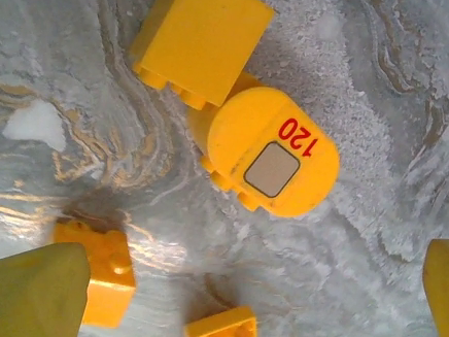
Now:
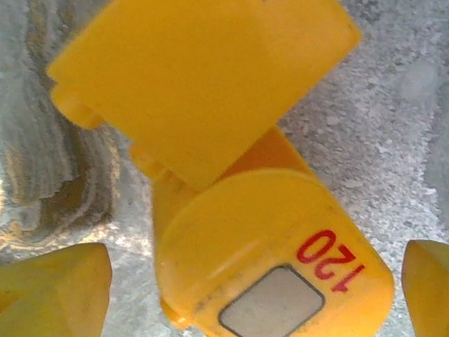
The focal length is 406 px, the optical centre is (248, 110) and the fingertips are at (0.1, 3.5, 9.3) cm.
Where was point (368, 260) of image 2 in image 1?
[318, 135]
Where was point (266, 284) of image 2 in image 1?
[265, 154]
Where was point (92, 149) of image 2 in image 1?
[152, 115]
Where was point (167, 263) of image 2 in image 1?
[213, 145]
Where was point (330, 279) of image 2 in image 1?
[299, 149]
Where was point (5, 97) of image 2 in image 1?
[101, 97]
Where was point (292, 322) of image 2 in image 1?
[285, 177]
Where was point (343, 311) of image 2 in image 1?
[311, 169]
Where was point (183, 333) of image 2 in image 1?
[234, 223]
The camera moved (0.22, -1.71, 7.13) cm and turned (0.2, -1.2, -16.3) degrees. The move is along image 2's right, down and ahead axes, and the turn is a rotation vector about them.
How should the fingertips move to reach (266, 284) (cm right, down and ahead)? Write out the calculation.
In image 1: (265, 154)
Lens distortion: small
Corrected for the turn = (265, 154) rotated by (-0.2, 1.2, 16.3) degrees = (260, 160)
Parallax in y = 160 - 284 = -124 px
Pixels from centre = 160 - 110 = 50 px
Depth = (focal length × move down - pixels from centre × move ahead) / parallax = (406 × (-1.71) - 50 × 7.13) / (-124) = (-694.26 - 356.5) / (-124) = -1050.76 / (-124) = 8.5 cm
Right of the camera = (x - centre x) × depth / focal length = (266 - 248) × 8.5 / 406 = 0.4 cm
Down from the camera = (y - centre y) × depth / focal length = (284 - 110) × 8.5 / 406 = 3.6 cm
Offset = (right, down, depth) - fingertips = (0.4, 3.6, 8.5) - (0.1, 3.5, 9.3) = (0.3, 0.1, -0.8) cm
Would closing now pinch that exact spot? yes
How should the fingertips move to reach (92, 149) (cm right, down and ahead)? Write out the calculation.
In image 1: (152, 115)
Lens distortion: small
Corrected for the turn = (152, 115) rotated by (-0.2, 1.2, 16.3) degrees = (163, 91)
Parallax in x = 163 - 92 = 71 px
Pixels from centre = 163 - 248 = -85 px
Depth = (focal length × move right - pixels from centre × move ahead) / parallax = (406 × 0.22 - (-85) × 7.13) / 71 = (89.32 - (-606.05)) / 71 = 695.37 / 71 = 9.8 cm
Right of the camera = (x - centre x) × depth / focal length = (92 - 248) × 9.8 / 406 = -3.8 cm
Down from the camera = (y - centre y) × depth / focal length = (149 - 110) × 9.8 / 406 = 0.9 cm
Offset = (right, down, depth) - fingertips = (-3.8, 0.9, 9.8) - (0.1, 3.5, 9.3) = (-3.9, -2.6, 0.5) cm
Would closing now pinch that exact spot? no
